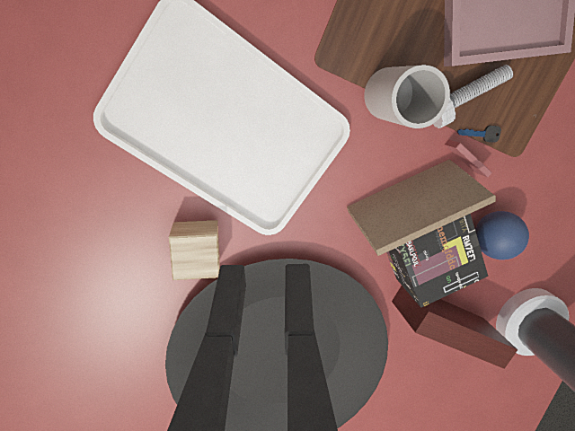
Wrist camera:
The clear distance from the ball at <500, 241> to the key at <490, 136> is 8 centimetres.
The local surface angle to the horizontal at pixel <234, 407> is 17°.
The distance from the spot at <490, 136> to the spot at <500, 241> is 12 centimetres.
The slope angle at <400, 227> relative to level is 72°.
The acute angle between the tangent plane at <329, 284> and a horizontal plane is 19°.
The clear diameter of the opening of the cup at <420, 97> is 5 centimetres.
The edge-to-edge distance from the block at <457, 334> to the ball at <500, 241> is 8 centimetres.
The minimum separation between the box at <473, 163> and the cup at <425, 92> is 6 centimetres.
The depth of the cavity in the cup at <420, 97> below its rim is 7 centimetres.
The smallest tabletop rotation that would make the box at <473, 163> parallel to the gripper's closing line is 40°.
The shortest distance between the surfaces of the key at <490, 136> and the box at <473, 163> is 1 centimetre.
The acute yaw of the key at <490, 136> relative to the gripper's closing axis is 6°.
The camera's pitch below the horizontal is 70°.
